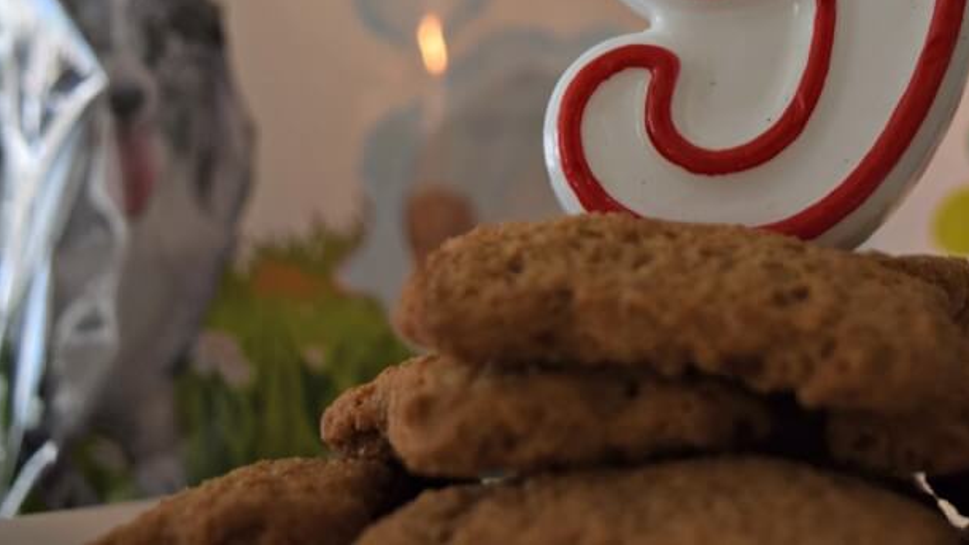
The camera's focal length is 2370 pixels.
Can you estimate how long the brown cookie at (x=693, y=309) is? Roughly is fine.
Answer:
2 inches
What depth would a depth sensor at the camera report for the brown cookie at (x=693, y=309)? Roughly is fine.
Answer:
10 inches
